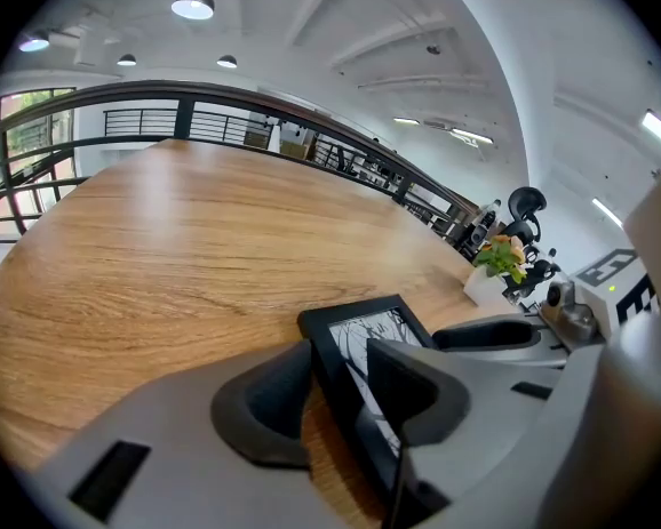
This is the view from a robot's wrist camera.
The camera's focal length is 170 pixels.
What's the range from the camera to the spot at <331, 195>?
That's 41.6 centimeters.
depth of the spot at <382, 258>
It's 25.7 centimeters away.
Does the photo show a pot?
Yes
